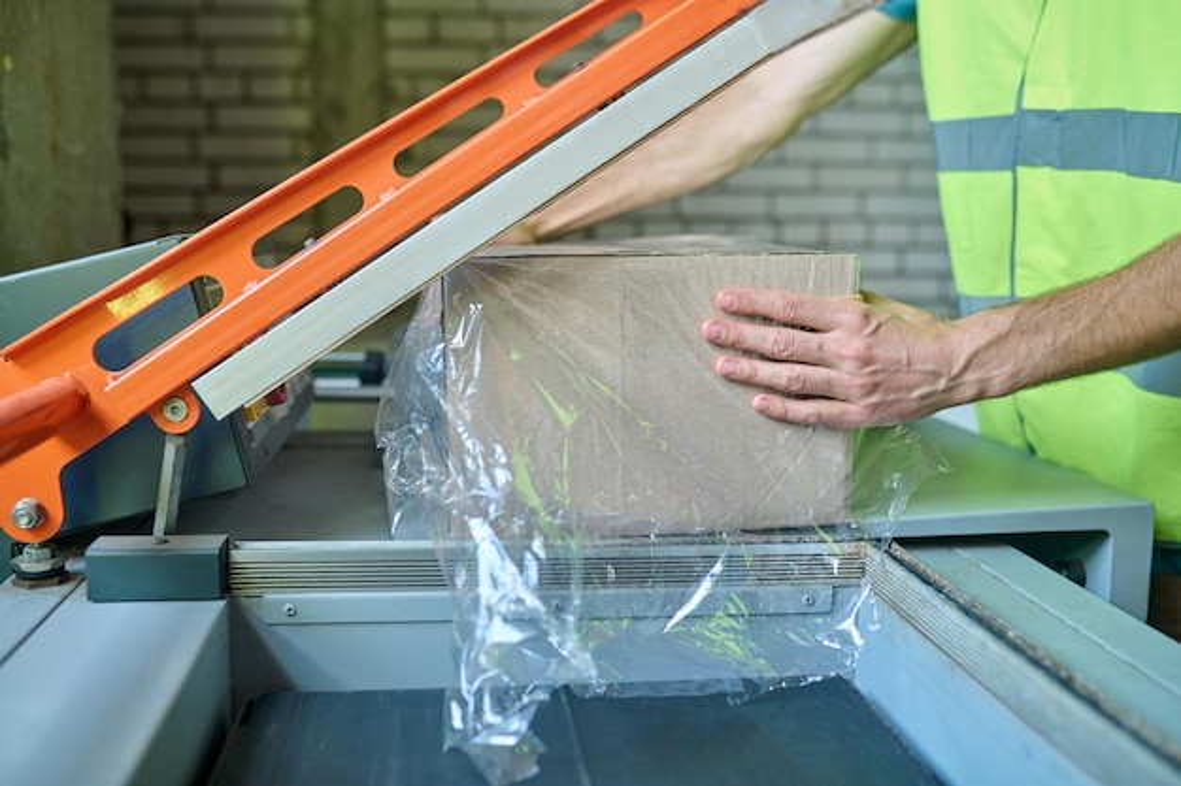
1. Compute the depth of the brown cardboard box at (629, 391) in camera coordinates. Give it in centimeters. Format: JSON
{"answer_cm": 114.9}
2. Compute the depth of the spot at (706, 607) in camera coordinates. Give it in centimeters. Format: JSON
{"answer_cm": 117.4}
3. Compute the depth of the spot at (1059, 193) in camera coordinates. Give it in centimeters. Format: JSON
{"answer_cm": 144.7}
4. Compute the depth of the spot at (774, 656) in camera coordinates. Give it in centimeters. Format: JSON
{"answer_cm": 119.0}
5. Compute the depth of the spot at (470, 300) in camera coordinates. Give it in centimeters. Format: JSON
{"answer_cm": 112.9}
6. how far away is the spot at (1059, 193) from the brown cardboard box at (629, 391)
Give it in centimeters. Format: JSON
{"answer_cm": 51.2}
